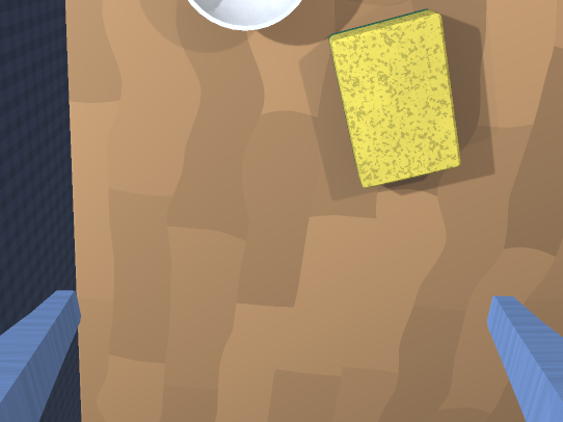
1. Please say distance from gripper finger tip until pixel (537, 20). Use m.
0.358
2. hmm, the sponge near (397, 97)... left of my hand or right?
right
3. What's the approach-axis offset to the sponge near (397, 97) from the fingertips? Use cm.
27.7
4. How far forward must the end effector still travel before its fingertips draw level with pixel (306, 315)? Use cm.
29.4
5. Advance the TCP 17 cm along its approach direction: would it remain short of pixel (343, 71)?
Yes
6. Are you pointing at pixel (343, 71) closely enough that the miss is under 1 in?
No
